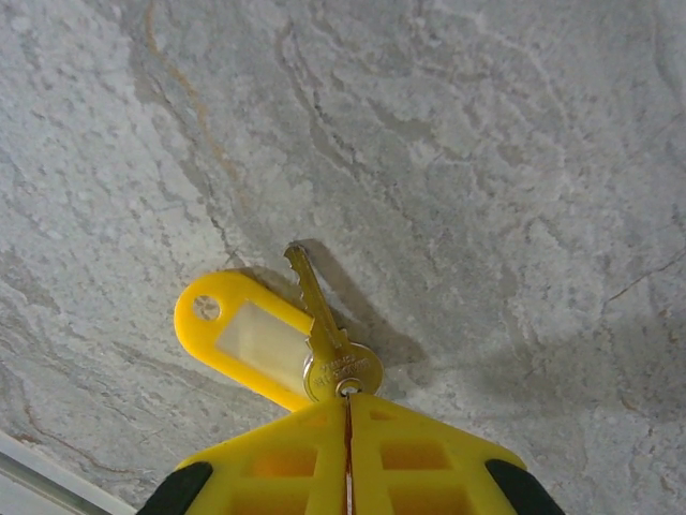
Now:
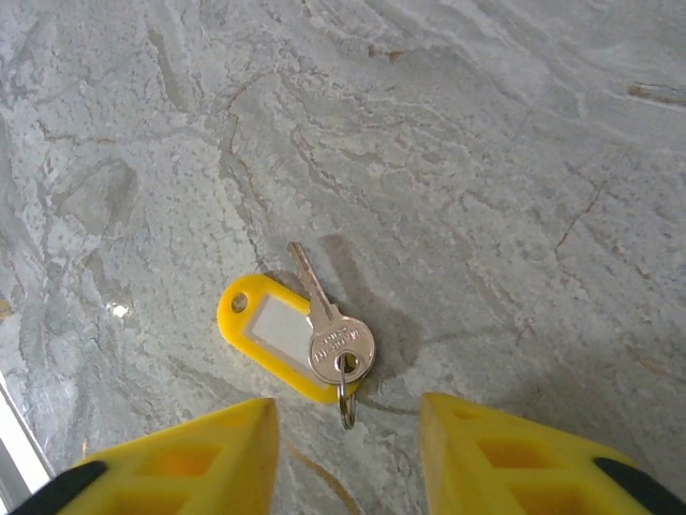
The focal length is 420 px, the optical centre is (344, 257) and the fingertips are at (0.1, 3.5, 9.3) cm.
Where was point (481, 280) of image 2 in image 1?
[515, 320]
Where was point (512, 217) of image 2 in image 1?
[579, 260]
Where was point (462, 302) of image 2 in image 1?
[486, 336]
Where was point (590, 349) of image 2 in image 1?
[587, 388]
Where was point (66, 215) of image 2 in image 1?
out of view
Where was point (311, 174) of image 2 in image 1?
[314, 134]
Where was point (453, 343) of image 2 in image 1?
[464, 370]
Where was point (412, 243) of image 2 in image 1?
[449, 267]
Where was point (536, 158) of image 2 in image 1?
[645, 191]
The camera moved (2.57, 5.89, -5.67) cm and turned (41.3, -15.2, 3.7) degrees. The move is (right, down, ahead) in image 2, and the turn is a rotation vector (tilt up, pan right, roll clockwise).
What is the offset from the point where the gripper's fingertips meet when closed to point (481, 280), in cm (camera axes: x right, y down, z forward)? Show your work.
In image 1: (515, 320)
Lens distortion: small
Corrected for the turn = (515, 320) rotated by (-41.3, 15.2, -3.7) degrees = (857, 806)
Parallax in y = 806 − 280 = 526 px
Pixels from centre = 806 − 257 = 549 px
Depth = (focal length × move down − pixels from centre × move ahead) ÷ parallax = (420 × 5.89 − 549 × (-5.67)) ÷ 526 = (2473.8 − (-3112.83)) ÷ 526 = 5586.63 ÷ 526 = 10.6 cm
Right of the camera = (x − centre x) × depth ÷ focal length = (481 − 344) × 10.6 ÷ 420 = 3.5 cm
Down from the camera = (y − centre y) × depth ÷ focal length = (280 − 257) × 10.6 ÷ 420 = 0.6 cm
Offset = (right, down, depth) − fingertips = (3.5, 0.6, 10.6) − (0.1, 3.5, 9.3) = (3.4, -2.9, 1.3) cm
Between the fingers? no
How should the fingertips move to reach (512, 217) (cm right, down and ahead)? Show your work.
In image 1: (579, 260)
Lens distortion: small
Corrected for the turn = (579, 260) rotated by (-41.3, 15.2, -3.7) degrees = (912, 657)
Parallax in y = 657 − 217 = 440 px
Pixels from centre = 657 − 257 = 400 px
Depth = (focal length × move down − pixels from centre × move ahead) ÷ parallax = (420 × 5.89 − 400 × (-5.67)) ÷ 440 = (2473.8 − (-2268)) ÷ 440 = 4741.8 ÷ 440 = 10.8 cm
Right of the camera = (x − centre x) × depth ÷ focal length = (512 − 344) × 10.8 ÷ 420 = 4.3 cm
Down from the camera = (y − centre y) × depth ÷ focal length = (217 − 257) × 10.8 ÷ 420 = -1.0 cm
Offset = (right, down, depth) − fingertips = (4.3, -1.0, 10.8) − (0.1, 3.5, 9.3) = (4.2, -4.5, 1.5) cm
Between the fingers? no
